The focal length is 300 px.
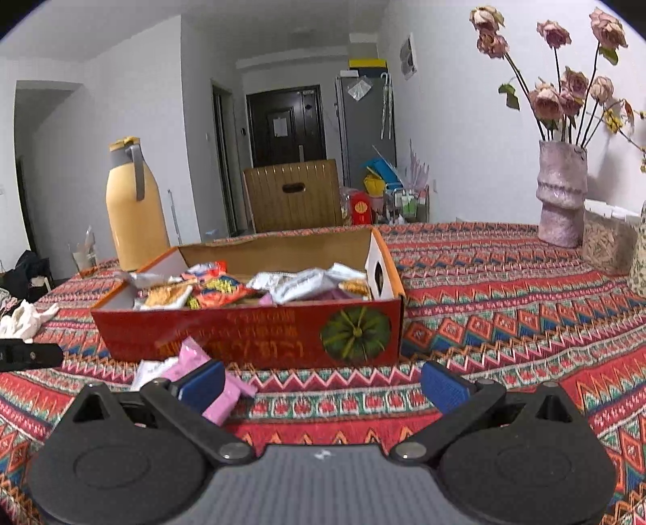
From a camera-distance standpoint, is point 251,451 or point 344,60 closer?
point 251,451

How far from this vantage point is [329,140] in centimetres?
432.1

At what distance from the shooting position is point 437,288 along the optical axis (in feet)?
1.276

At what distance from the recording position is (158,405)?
0.070 m

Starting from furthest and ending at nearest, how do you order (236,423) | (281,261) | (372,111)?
(372,111), (281,261), (236,423)

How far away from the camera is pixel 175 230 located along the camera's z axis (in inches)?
105.68

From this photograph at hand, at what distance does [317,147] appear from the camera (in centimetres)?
437.7

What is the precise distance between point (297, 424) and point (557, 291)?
1.304 ft

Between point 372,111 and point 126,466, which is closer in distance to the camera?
point 126,466

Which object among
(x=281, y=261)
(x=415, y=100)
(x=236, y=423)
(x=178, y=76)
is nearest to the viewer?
(x=236, y=423)

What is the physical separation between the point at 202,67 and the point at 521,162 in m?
3.293

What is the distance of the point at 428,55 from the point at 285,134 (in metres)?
3.355

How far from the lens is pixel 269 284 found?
0.404m

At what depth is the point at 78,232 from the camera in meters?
2.635

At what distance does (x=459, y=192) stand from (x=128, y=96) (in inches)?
121.64

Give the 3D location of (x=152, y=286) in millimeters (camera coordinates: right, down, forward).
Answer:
(-203, -6, 313)

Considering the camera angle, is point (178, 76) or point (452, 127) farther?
point (178, 76)

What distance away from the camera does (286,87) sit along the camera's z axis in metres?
3.896

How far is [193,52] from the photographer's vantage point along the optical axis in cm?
214.3

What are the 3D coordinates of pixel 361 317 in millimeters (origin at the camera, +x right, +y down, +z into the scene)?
(29, 20, 236)

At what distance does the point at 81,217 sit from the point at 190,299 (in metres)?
3.606

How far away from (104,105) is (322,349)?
3524mm

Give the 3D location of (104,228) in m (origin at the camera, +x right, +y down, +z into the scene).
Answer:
(-2.448, -0.700, 2.640)
